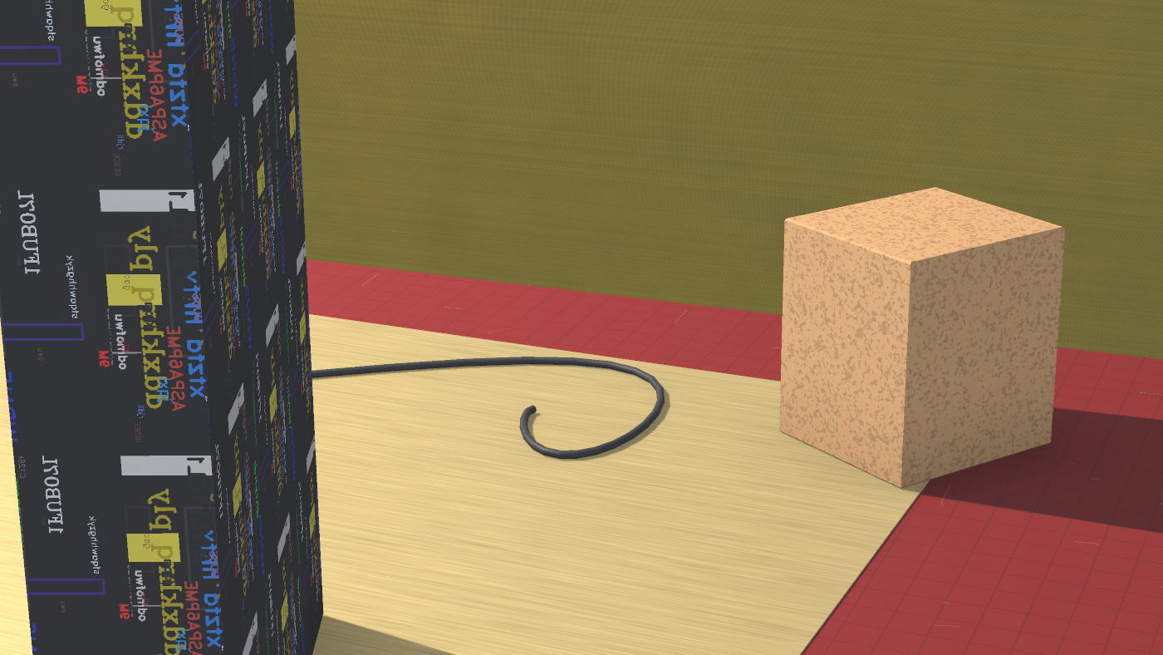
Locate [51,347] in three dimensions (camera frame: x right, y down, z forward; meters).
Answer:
(-0.138, 0.005, 0.577)

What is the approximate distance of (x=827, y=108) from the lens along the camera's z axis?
133.8 centimetres

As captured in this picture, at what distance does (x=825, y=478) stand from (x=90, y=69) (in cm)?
46.7

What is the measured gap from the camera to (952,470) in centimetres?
94.4

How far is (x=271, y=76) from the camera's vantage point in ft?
2.279

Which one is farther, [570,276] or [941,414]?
[570,276]

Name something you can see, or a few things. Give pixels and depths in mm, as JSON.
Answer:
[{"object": "box", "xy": [920, 333], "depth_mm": 910}]

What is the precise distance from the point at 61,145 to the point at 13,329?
52 mm

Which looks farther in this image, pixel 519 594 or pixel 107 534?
pixel 519 594

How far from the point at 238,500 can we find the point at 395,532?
263 mm

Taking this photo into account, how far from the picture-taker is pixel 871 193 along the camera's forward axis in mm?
1344

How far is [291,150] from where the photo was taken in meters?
0.739

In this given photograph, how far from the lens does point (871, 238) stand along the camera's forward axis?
928 millimetres

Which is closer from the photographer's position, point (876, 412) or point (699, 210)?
point (876, 412)

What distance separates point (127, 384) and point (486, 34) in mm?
853

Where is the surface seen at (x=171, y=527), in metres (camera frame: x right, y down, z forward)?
(-0.110, 0.054, 0.593)

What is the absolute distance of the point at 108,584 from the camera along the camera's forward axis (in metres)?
0.599

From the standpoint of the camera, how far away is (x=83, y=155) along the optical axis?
0.560m
